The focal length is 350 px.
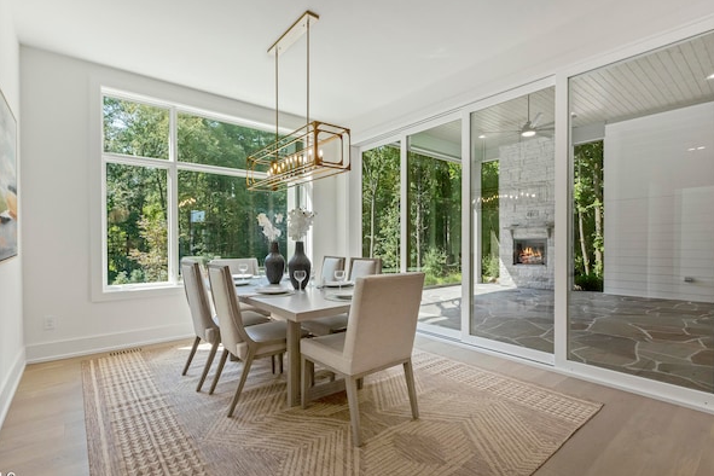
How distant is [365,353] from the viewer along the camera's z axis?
6.48 feet

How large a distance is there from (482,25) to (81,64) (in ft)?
12.5

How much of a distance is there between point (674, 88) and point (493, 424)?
103 inches

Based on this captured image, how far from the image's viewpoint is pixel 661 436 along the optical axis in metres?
1.96

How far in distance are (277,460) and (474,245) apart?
275 centimetres

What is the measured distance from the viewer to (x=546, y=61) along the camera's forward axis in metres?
3.03

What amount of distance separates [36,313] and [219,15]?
3125 mm

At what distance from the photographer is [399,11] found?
2770 mm

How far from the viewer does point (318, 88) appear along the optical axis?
13.9 feet

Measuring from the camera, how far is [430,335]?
413cm

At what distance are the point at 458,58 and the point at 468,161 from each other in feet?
3.28

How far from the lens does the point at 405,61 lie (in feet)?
11.6

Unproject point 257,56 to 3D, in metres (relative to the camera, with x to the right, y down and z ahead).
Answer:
(-0.95, -1.75, 3.46)

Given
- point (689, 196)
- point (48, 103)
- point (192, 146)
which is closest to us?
point (689, 196)

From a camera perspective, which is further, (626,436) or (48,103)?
(48,103)

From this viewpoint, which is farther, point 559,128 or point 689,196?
point 559,128

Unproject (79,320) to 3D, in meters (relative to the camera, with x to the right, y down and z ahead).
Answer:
(-2.72, 0.81, 3.50)

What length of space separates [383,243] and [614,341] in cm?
282

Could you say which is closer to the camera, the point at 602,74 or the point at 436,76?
the point at 602,74

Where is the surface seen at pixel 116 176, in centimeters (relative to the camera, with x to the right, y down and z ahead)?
(-256, -65, 383)

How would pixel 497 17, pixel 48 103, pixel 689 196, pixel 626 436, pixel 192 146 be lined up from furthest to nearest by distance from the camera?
pixel 192 146, pixel 48 103, pixel 497 17, pixel 689 196, pixel 626 436

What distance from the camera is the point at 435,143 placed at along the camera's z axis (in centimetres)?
421

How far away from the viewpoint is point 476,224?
371cm
